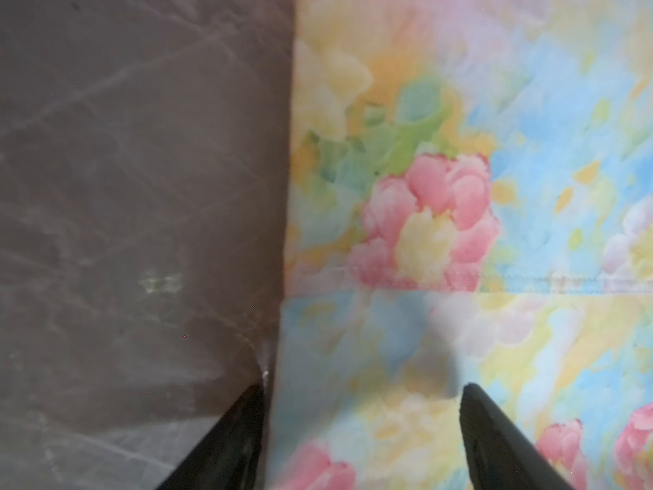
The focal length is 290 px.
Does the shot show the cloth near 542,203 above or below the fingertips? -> The cloth near 542,203 appears above the fingertips in the shot.
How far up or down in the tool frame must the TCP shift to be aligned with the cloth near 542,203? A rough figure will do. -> Move the gripper 6 centimeters up.
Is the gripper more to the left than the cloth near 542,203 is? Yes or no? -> yes
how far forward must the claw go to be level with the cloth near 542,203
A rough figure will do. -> 2 centimeters along the approach axis.
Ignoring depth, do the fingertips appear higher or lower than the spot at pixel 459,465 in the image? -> In the image, the fingertips appear higher than the spot at pixel 459,465.
